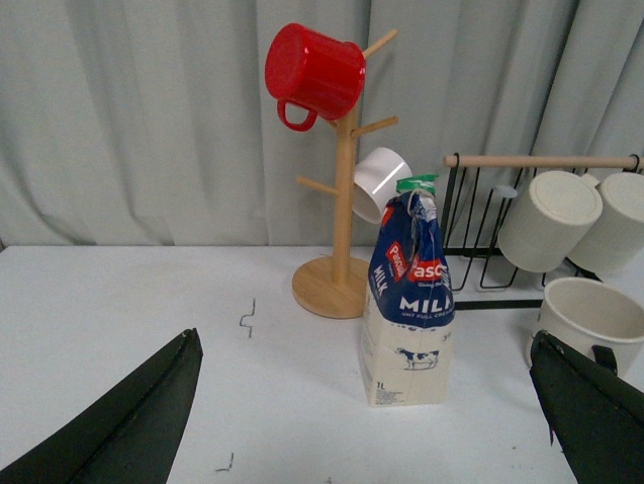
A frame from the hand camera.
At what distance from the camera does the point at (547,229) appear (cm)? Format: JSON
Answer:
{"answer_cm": 42.5}
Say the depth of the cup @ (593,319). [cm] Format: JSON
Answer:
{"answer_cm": 42.5}
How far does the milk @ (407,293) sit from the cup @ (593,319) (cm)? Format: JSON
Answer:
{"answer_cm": 25.5}
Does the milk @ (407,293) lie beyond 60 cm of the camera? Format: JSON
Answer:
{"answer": false}
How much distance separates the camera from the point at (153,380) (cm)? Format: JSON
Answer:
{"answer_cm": 7.8}
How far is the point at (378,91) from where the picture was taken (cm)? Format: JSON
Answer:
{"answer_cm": 47.7}
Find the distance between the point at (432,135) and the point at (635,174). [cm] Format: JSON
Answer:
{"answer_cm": 23.1}
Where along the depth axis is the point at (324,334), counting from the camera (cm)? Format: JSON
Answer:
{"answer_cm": 46.7}
